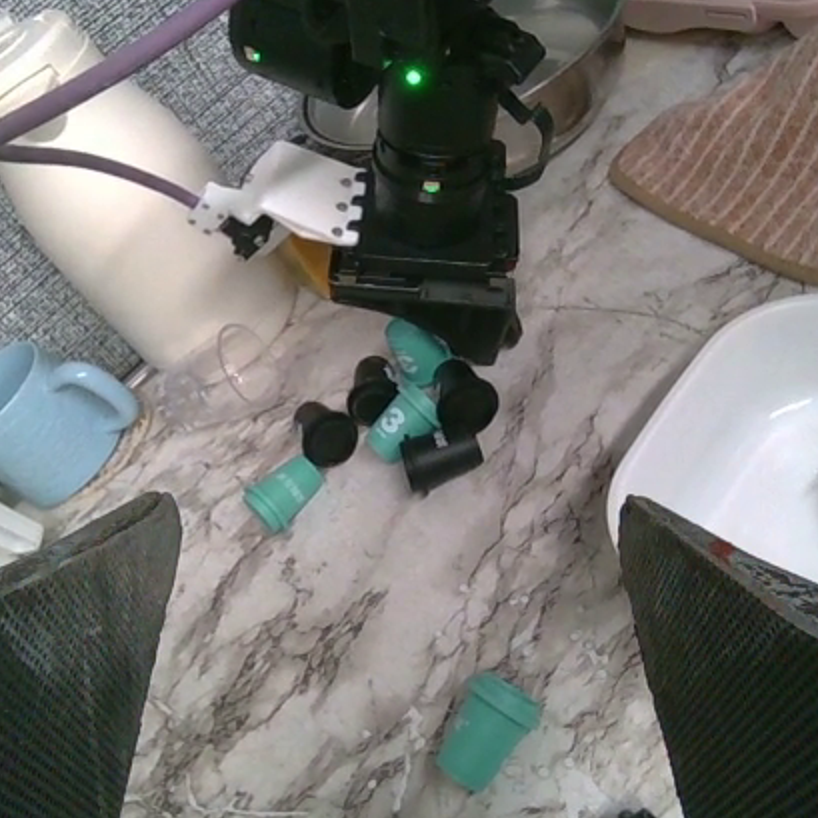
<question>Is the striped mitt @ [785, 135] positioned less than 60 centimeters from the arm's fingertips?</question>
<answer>yes</answer>
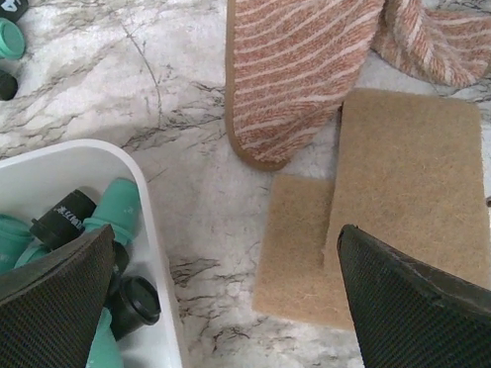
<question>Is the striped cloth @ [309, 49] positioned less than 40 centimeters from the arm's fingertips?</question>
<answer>yes</answer>
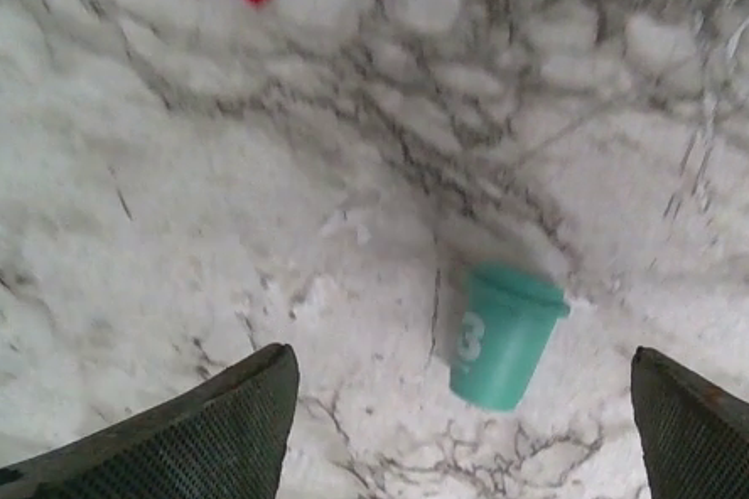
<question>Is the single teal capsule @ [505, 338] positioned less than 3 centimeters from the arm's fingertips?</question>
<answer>no</answer>
